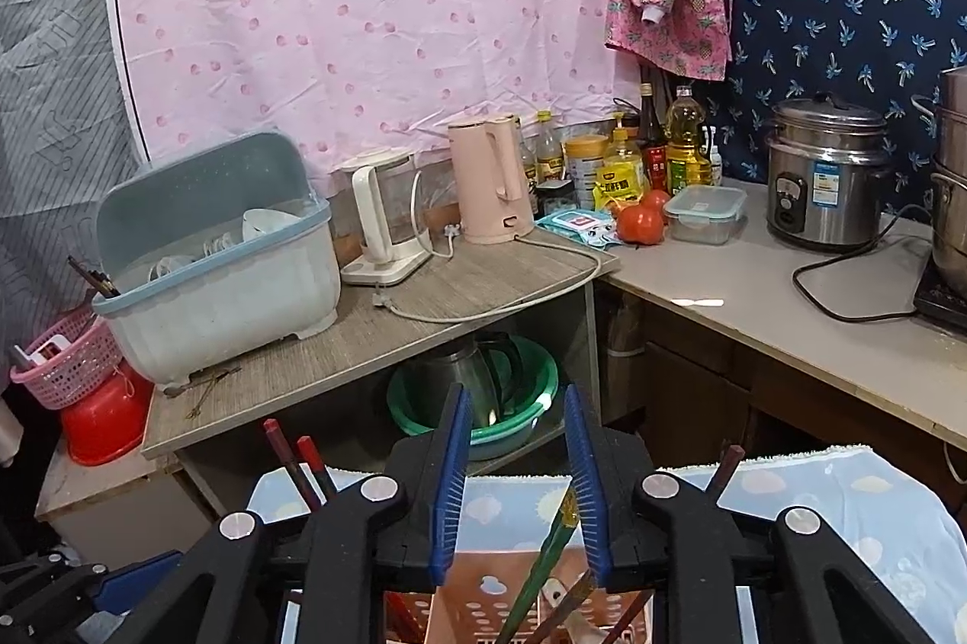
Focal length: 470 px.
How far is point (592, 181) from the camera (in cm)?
102.5
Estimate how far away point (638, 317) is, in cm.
95.1
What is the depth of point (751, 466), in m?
0.42
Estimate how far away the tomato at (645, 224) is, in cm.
90.0
